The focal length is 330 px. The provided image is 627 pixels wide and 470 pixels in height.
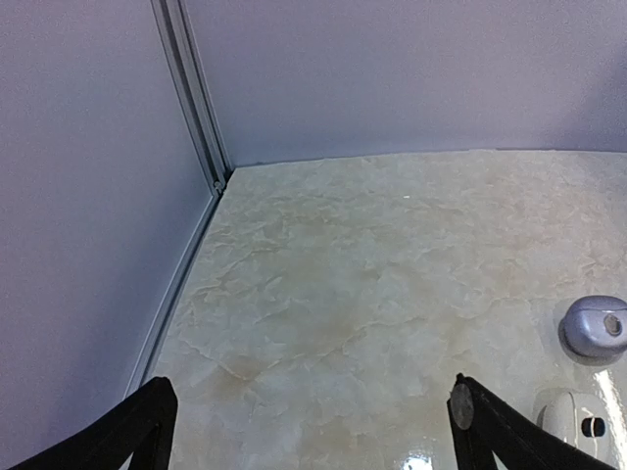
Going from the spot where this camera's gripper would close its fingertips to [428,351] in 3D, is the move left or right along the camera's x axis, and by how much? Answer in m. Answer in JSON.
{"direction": "right", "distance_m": 0.080}

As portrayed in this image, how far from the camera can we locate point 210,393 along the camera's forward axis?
207 millimetres

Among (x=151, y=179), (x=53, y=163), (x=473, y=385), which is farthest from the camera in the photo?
(x=151, y=179)

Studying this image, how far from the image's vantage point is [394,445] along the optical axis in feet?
0.542

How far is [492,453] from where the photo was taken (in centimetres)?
7.5

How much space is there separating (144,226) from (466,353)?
1.011 feet

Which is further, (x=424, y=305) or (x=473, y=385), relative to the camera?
(x=424, y=305)

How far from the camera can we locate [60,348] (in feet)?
0.603

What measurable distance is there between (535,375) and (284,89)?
40.2cm

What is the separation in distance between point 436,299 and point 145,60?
376mm

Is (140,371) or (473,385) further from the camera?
(140,371)

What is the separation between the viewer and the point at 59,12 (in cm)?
17.4

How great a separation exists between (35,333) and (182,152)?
288mm

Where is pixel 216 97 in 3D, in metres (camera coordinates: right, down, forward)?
(-0.127, -0.179, 0.412)

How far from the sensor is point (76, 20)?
19.6 cm

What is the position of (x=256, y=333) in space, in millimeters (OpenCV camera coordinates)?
(-42, 78, 243)

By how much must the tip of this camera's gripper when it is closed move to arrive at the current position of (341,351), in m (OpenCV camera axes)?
(0.021, 0.031, 0.129)

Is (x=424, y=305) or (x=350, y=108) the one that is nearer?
(x=424, y=305)

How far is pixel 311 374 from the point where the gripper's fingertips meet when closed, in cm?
12.6

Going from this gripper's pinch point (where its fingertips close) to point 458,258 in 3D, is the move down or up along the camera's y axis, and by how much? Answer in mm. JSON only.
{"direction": "up", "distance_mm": 28}

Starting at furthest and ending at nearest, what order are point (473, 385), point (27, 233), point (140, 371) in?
point (140, 371) > point (27, 233) > point (473, 385)

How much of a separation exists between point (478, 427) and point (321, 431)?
0.129m

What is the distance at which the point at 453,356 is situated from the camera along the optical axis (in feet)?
0.661

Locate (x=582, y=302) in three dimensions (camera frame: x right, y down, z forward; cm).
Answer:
(19.5, 5.1, 18.1)

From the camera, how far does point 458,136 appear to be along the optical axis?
0.417 meters

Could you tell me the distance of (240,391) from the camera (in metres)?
0.207

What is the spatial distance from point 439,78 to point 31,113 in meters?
0.424
